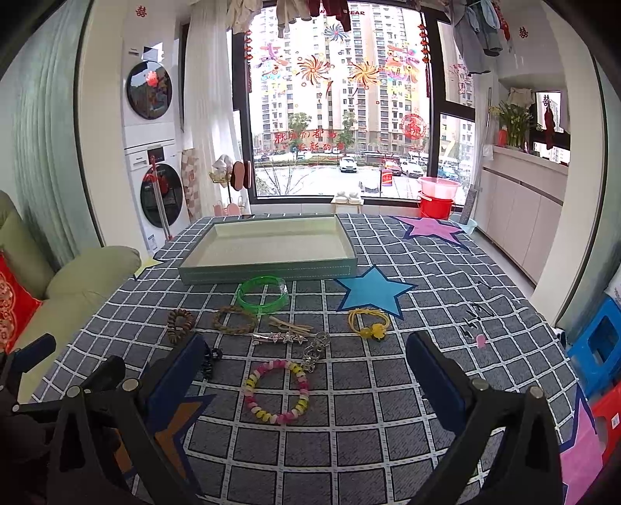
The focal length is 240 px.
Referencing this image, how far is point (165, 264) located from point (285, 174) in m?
1.929

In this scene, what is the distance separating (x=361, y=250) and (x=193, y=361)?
1.318 ft

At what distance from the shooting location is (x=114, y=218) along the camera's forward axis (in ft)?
2.796

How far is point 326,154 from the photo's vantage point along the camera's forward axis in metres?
2.014

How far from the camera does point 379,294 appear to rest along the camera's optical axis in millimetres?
331

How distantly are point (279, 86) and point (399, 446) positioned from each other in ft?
7.774

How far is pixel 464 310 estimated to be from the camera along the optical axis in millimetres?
282

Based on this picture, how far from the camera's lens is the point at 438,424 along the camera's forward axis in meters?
0.156

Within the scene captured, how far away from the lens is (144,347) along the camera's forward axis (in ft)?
0.806

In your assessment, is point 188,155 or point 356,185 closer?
point 188,155

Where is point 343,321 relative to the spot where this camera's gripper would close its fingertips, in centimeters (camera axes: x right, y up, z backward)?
(4.8, -3.4, -16.1)

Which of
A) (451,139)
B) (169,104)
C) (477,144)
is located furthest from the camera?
(451,139)

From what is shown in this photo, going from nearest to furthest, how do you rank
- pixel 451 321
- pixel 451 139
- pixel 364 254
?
1. pixel 451 321
2. pixel 364 254
3. pixel 451 139

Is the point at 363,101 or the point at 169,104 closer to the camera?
the point at 169,104

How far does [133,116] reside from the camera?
1.037 m

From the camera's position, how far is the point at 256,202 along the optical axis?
7.406 feet

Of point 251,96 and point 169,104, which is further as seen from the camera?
point 251,96

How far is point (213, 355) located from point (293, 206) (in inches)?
82.01

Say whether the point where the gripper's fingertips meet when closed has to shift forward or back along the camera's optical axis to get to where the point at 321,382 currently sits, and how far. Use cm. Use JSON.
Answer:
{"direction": "forward", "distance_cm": 8.5}

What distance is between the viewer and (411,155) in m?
1.886

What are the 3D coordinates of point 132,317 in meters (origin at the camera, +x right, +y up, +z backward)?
(-0.267, -0.081, -0.295)

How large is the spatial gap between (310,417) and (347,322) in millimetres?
132

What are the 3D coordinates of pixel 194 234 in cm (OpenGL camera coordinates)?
(-27.8, 7.7, -56.1)

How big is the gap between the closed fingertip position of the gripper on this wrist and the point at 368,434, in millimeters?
126

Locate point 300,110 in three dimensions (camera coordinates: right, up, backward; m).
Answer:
(-0.027, 1.385, -1.815)

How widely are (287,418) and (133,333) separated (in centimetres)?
24.7

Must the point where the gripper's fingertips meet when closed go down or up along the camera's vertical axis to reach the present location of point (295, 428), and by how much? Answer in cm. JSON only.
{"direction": "down", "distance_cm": 10.5}
